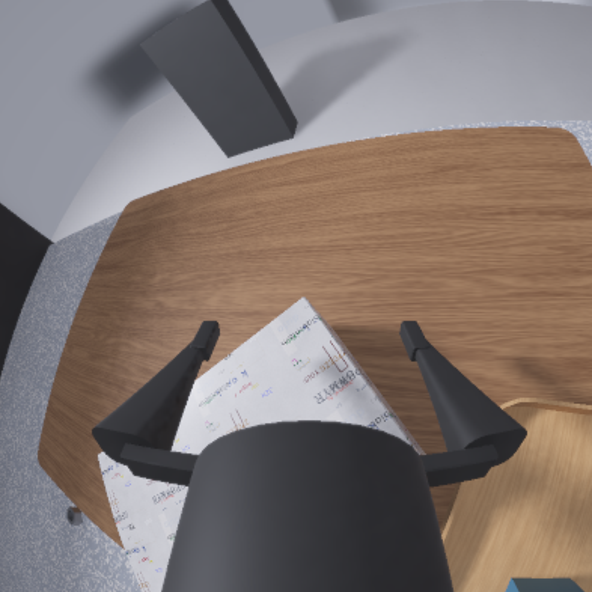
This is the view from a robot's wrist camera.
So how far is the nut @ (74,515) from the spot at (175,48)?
Around 80.8 inches.
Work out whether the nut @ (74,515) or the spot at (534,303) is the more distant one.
The nut @ (74,515).
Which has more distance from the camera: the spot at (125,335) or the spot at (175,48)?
The spot at (175,48).
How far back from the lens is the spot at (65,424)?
Around 11.7 inches.
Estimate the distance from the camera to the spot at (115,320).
Around 13.0 inches.
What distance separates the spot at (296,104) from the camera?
Around 85.2 inches.
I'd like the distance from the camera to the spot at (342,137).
Around 68.1 inches.
